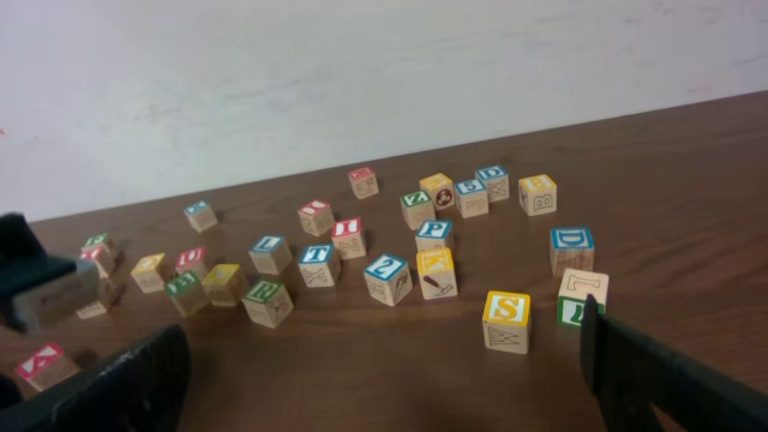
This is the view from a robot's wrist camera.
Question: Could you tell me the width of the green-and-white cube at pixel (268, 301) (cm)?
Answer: 4.0 cm.

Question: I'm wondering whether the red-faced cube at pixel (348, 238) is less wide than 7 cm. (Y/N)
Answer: Y.

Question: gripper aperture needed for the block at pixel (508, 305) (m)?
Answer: 0.031 m.

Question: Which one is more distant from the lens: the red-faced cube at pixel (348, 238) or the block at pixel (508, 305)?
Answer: The red-faced cube.

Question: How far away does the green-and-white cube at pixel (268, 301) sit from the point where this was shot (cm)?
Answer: 34.1 cm.

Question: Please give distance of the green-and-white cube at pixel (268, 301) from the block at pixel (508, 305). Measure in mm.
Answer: 200 mm.

